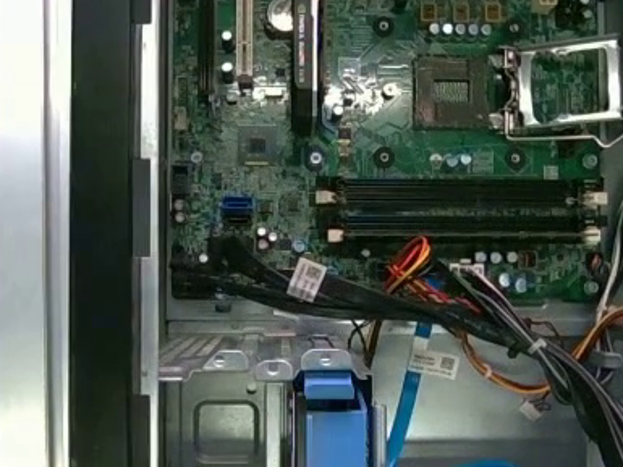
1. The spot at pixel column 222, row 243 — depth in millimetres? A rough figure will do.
318 mm
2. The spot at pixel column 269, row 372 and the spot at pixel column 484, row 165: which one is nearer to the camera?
the spot at pixel column 269, row 372
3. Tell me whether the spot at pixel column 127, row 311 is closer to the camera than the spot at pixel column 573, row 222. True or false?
true
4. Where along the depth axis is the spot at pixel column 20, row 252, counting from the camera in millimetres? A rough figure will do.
373 mm
